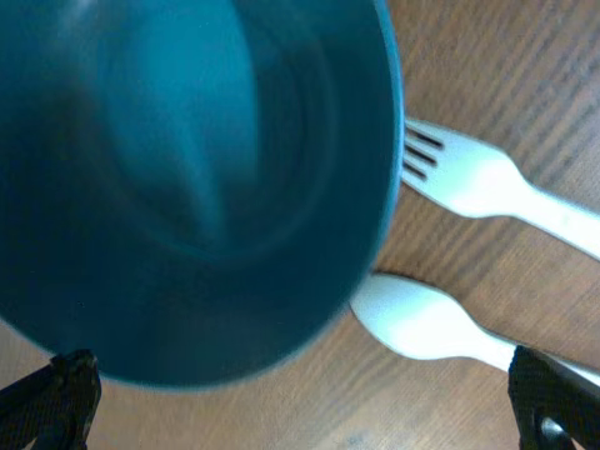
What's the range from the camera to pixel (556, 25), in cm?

13 cm

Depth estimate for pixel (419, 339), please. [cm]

17 cm

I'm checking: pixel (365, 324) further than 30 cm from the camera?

No

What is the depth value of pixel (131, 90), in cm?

17 cm

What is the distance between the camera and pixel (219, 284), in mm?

174 mm

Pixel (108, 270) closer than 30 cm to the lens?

Yes

